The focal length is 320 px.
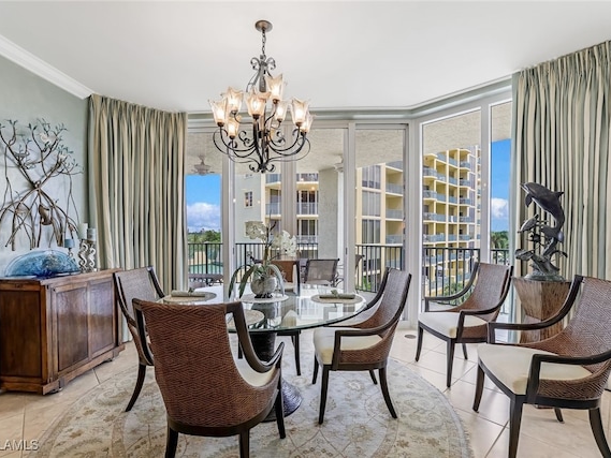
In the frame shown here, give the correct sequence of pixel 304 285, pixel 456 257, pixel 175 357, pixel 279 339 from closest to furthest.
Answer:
pixel 175 357, pixel 304 285, pixel 279 339, pixel 456 257

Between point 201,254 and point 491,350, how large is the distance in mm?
3415

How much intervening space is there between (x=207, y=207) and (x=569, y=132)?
387 cm

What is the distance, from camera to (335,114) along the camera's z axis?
3984 mm

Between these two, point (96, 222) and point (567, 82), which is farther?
point (96, 222)

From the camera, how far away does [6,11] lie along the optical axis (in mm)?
2151

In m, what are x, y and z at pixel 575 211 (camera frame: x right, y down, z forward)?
(2.22, -0.14, 2.63)

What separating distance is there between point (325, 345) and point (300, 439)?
0.55 metres

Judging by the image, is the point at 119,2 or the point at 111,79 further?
the point at 111,79

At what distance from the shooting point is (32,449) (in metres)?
1.85

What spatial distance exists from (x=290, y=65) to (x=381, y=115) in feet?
5.21

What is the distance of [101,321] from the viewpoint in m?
2.98

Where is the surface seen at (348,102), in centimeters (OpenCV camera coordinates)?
(50, -147, 372)

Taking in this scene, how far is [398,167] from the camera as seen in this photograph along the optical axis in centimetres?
412

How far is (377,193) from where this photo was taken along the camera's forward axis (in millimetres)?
4145

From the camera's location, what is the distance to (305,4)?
2055 millimetres

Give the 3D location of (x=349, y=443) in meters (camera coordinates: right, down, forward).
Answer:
(0.26, 1.25, 1.87)

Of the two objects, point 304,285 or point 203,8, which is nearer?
point 203,8

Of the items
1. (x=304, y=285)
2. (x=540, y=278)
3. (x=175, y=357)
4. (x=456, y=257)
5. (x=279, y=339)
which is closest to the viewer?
(x=175, y=357)

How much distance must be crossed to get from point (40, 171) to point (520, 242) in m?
4.41

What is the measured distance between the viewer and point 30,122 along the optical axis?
9.21 ft

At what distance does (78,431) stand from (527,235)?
12.4 ft

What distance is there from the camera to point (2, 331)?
8.11 ft
